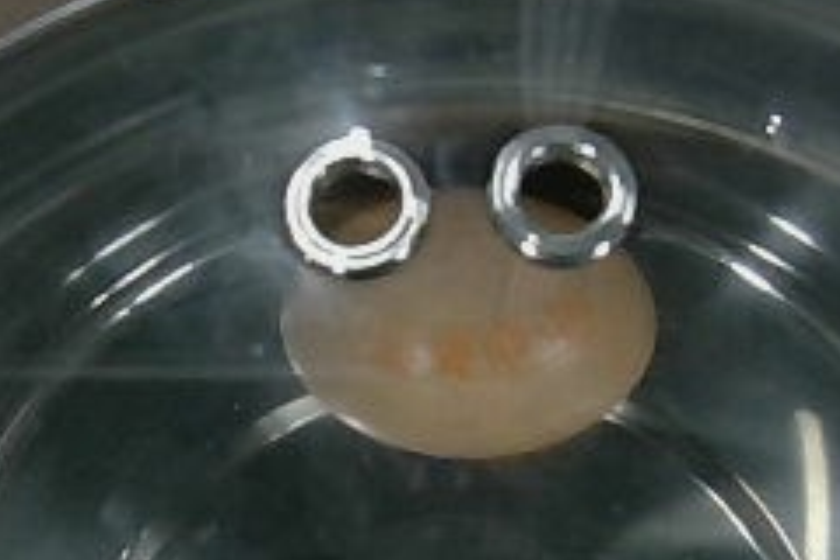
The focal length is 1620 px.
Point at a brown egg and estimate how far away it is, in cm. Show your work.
Position in the image: (481, 351)
Opposite edges: (305, 270), (628, 393)
Apparent span = sqrt((628 - 305)^2 + (393 - 270)^2) = 346 px
Physical span ≈ 5.5 cm
Distance = focal length * physical span / apparent span = 1620 * 5.5 / 346 = 25.8 cm
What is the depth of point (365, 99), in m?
0.210
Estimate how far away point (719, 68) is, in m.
0.200
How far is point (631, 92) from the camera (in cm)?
20.6
